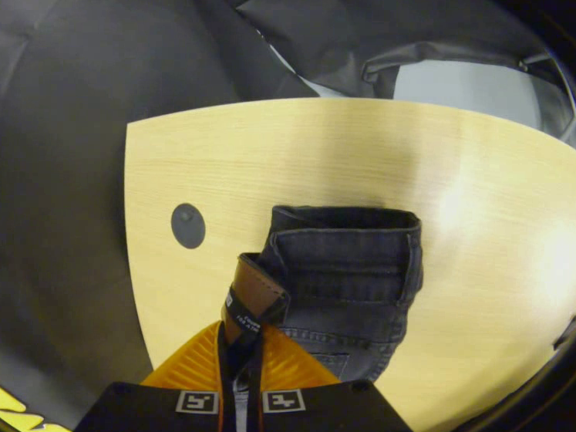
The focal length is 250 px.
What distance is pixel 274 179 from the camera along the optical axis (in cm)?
20.8

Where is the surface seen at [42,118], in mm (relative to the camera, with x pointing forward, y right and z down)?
(168, -295, -147)

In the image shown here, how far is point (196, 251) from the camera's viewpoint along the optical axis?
0.257m

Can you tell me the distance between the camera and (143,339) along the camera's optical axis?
13.76 inches

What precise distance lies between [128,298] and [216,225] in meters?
0.249

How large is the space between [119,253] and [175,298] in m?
0.124

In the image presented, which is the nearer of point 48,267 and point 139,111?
point 48,267

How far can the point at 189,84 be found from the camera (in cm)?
33.7

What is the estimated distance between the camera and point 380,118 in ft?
0.547

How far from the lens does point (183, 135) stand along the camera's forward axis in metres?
0.239

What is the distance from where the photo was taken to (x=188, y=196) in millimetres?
249

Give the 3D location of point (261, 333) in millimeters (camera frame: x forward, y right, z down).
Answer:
(121, -12, 73)

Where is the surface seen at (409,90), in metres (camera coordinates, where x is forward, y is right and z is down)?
(0.725, 0.474, -0.509)

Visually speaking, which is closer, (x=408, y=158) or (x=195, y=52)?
(x=408, y=158)

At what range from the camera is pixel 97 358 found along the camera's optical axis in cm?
25.4

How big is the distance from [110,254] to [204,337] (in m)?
0.282

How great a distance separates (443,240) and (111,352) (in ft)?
1.626

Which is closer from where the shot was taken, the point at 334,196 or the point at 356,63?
the point at 334,196

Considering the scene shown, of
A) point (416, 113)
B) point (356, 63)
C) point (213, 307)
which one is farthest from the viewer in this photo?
point (356, 63)

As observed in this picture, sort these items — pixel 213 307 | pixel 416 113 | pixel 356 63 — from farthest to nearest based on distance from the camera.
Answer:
1. pixel 356 63
2. pixel 213 307
3. pixel 416 113

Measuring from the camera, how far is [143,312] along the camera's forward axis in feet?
1.082

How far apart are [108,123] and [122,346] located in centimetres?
42.3

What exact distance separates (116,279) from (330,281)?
1.075 feet
